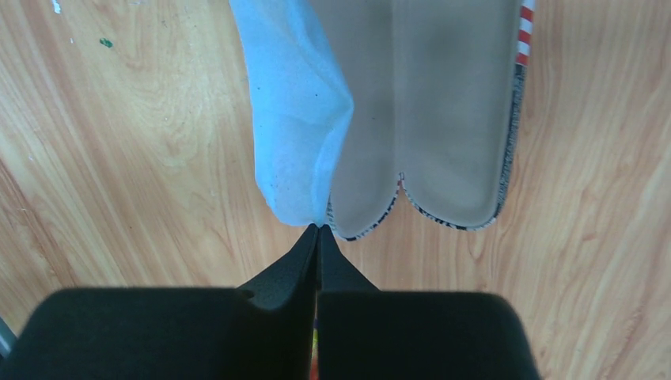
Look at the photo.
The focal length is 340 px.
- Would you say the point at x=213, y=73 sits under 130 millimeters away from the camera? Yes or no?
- No.
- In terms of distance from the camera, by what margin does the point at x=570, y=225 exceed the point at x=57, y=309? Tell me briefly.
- 205 millimeters farther.
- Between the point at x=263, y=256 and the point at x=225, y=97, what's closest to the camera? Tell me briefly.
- The point at x=225, y=97, by the look of it.
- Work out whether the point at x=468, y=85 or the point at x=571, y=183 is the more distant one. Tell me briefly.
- The point at x=571, y=183, it's more distant.
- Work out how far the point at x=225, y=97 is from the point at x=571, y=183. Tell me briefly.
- Close to 224 millimeters.
